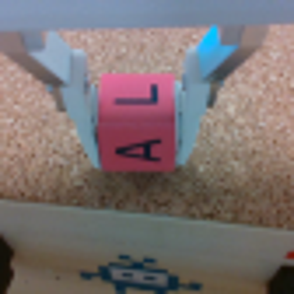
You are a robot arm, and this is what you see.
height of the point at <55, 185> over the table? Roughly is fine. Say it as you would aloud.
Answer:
zero millimetres
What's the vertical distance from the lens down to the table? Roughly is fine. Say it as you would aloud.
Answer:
one hundred sixty-six millimetres
